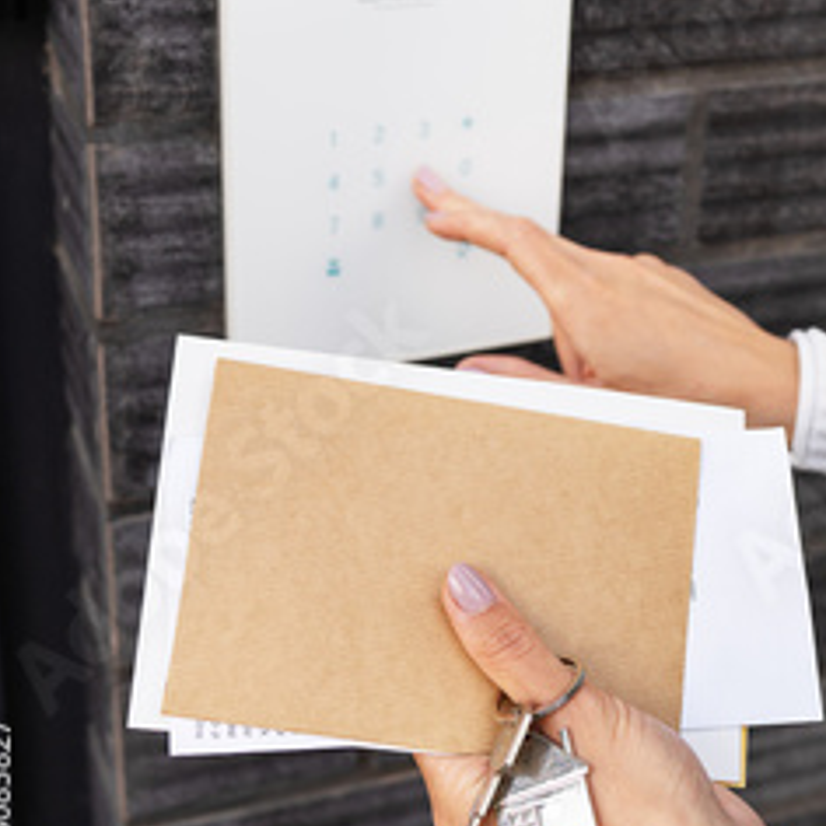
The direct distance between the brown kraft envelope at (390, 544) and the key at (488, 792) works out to 0.09 m.
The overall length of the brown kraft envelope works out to 0.17 m.
